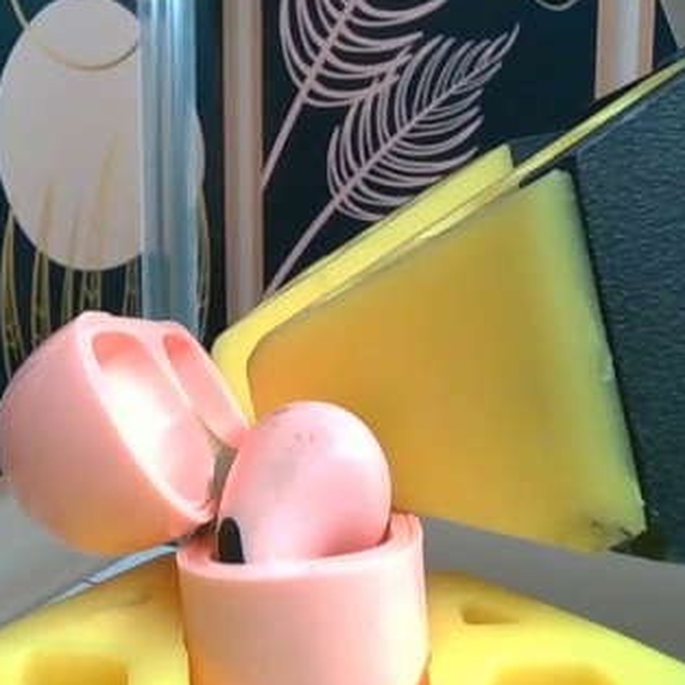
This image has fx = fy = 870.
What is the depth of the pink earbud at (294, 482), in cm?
7.4
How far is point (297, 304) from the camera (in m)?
0.132
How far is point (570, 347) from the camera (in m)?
0.075
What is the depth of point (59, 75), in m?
0.754
